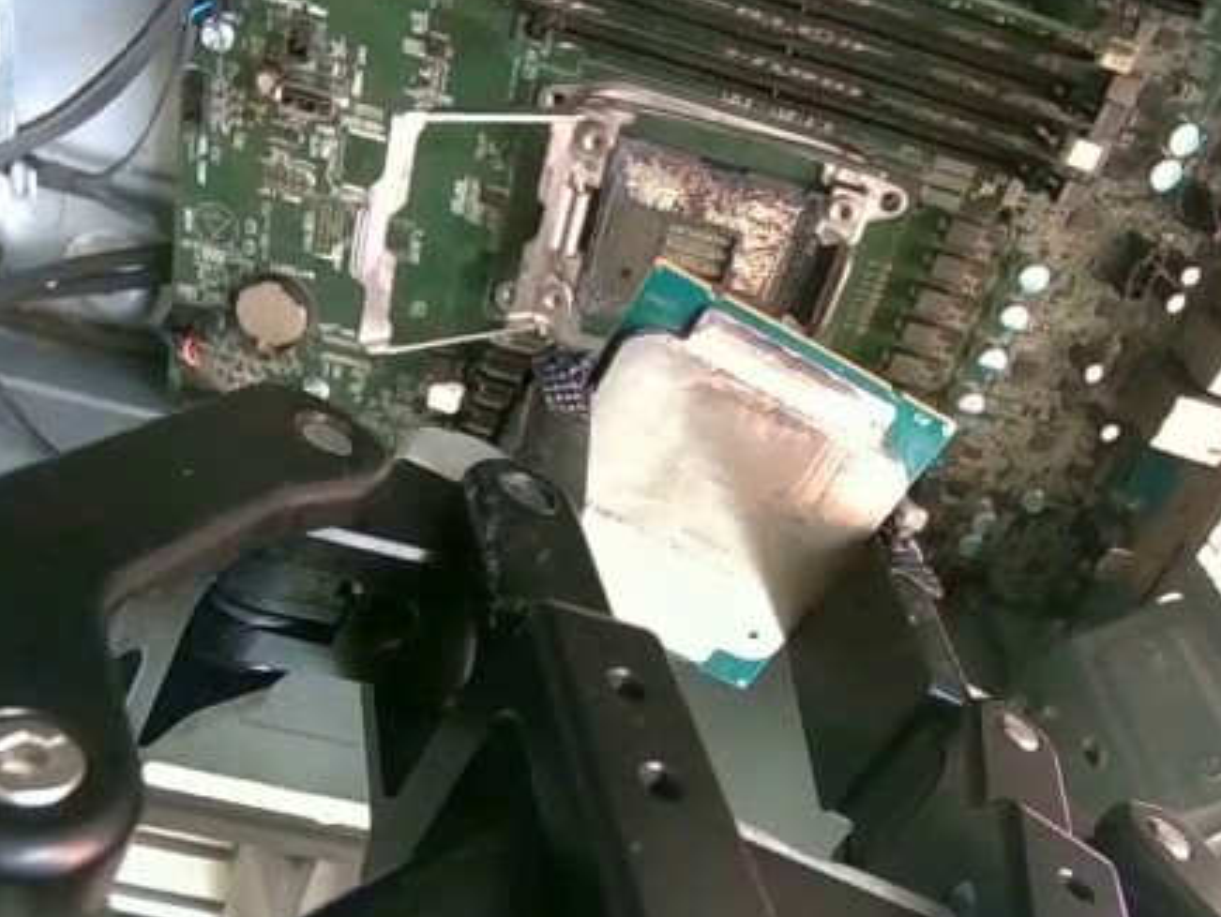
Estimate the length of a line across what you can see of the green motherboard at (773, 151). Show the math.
Physical size ≈ 27.3 cm
Endpoints: (219, 10), (1211, 264)
Size in pixels = √((1211 - 219)² + (264 - 10)²) = 1024 px
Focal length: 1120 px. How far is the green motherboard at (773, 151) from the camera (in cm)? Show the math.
Distance = focal length · physical size / size in pixels = 1120 · 27.3 / 1024 = 29.9 cm
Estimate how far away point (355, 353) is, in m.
0.334
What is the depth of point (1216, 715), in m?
0.287
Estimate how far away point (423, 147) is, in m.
0.299
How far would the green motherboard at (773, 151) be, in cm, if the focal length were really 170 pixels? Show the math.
Distance = focal length · physical size / size in pixels = 170 · 27.3 / 1024 = 4.5 cm
